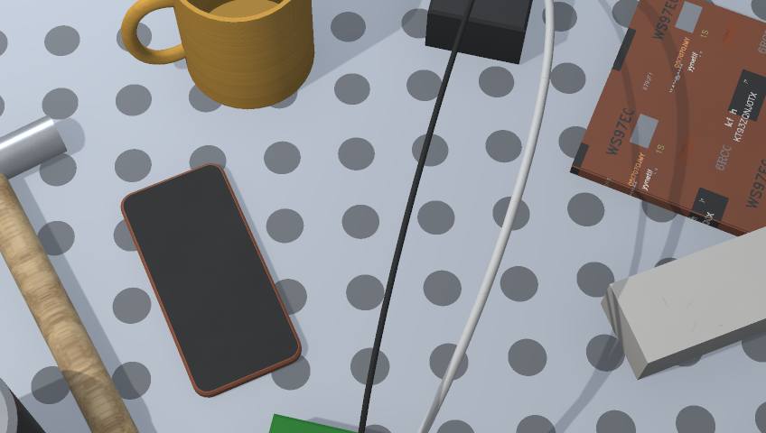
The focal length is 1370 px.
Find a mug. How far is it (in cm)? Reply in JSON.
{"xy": [234, 47], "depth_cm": 85.7}
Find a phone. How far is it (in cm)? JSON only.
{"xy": [210, 280], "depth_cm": 87.3}
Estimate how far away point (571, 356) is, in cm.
86.4
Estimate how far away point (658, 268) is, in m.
0.851
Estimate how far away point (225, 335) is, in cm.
85.8
